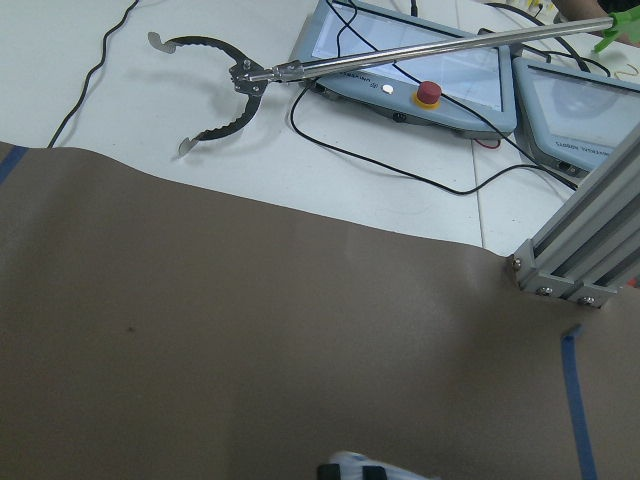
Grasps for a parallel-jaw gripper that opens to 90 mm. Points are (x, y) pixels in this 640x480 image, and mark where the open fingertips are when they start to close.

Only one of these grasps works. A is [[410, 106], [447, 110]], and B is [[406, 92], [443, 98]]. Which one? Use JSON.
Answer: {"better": "B", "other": "slips"}

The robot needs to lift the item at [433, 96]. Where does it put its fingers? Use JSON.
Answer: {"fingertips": [[407, 82], [448, 114]]}

